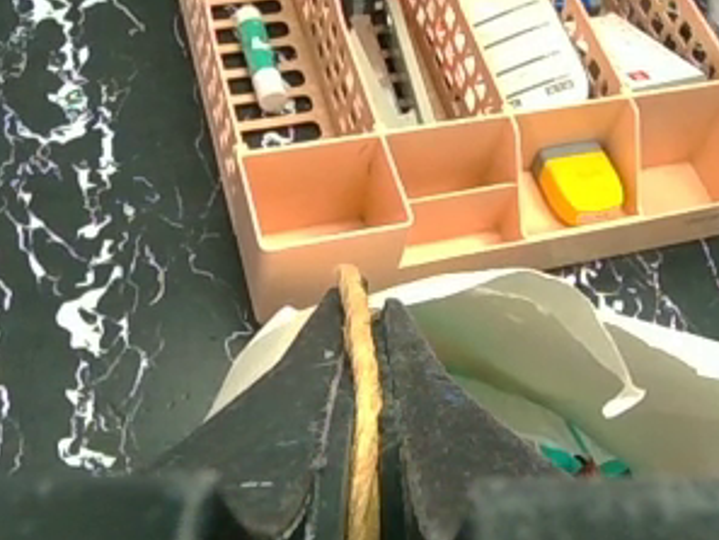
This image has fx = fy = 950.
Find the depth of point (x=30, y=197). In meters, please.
0.591 m from the camera.
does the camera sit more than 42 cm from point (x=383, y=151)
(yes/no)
yes
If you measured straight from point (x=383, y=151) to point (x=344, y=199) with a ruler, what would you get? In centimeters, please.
Best guess: 5.1 cm.
